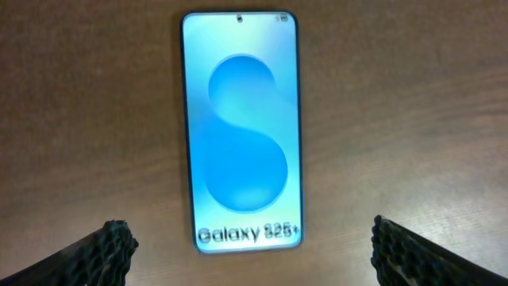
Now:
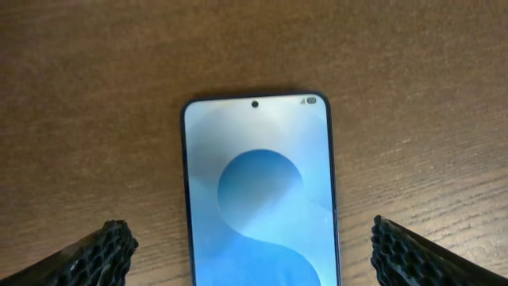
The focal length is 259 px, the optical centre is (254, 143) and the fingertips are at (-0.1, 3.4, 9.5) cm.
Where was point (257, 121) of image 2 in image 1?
[241, 32]
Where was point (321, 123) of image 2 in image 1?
[291, 37]
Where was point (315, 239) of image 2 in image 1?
[283, 128]
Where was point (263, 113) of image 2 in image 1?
[246, 26]
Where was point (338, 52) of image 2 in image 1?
out of view
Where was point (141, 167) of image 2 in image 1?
[147, 70]
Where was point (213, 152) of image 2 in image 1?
[206, 56]
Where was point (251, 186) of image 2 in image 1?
[235, 83]
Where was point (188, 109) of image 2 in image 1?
[186, 19]
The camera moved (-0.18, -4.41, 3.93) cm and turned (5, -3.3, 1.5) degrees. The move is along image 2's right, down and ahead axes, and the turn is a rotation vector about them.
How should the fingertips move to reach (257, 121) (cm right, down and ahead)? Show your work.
Same point in image 1: (241, 32)
Lens distortion: small
With the camera's turn undone = (241, 32) rotated by (-5, 3.3, -1.5) degrees = (254, 58)
Disparity in y = 58 − 121 = -63 px
Pixels from centre = 58 − 143 = -85 px
Depth = (focal length × move down − pixels from centre × move ahead) ÷ disparity = (259 × (-4.41) − (-85) × 3.93) ÷ (-63) = (-1142.19 − (-334.05)) ÷ (-63) = -808.14 ÷ (-63) = 12.8 cm
Right of the camera = (x − centre x) × depth ÷ focal length = (257 − 254) × 12.8 ÷ 259 = 0.1 cm
Down from the camera = (y − centre y) × depth ÷ focal length = (121 − 143) × 12.8 ÷ 259 = -1.1 cm
Offset = (right, down, depth) − fingertips = (0.1, -1.1, 12.8) − (-0.1, 3.4, 9.5) = (0.2, -4.5, 3.3) cm
Between the fingers? no
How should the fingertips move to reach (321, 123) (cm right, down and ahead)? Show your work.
Same point in image 1: (291, 37)
Lens distortion: small
With the camera's turn undone = (291, 37) rotated by (-5, 3.3, -1.5) degrees = (303, 61)
Disparity in y = 61 − 123 = -62 px
Pixels from centre = 61 − 143 = -82 px
Depth = (focal length × move down − pixels from centre × move ahead) ÷ disparity = (259 × (-4.41) − (-82) × 3.93) ÷ (-62) = (-1142.19 − (-322.26)) ÷ (-62) = -819.93 ÷ (-62) = 13.2 cm
Right of the camera = (x − centre x) × depth ÷ focal length = (321 − 254) × 13.2 ÷ 259 = 3.4 cm
Down from the camera = (y − centre y) × depth ÷ focal length = (123 − 143) × 13.2 ÷ 259 = -1.0 cm
Offset = (right, down, depth) − fingertips = (3.4, -1.0, 13.2) − (-0.1, 3.4, 9.5) = (3.5, -4.4, 3.7) cm
Between the fingers? no
